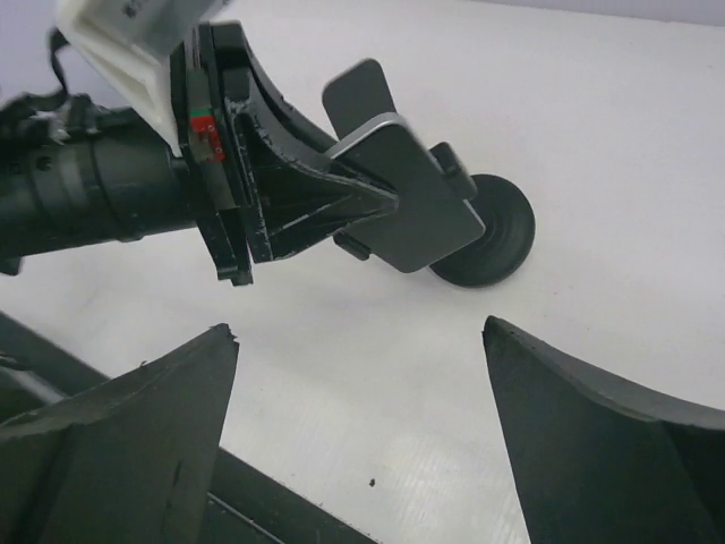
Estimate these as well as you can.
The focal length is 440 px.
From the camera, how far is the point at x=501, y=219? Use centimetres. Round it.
~43 cm
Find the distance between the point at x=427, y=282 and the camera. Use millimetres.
~444 mm
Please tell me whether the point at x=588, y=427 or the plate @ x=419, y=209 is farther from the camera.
the plate @ x=419, y=209
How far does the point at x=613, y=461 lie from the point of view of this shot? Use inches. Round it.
~3 in
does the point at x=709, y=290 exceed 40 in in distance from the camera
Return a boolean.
false
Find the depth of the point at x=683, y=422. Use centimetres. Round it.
~6 cm
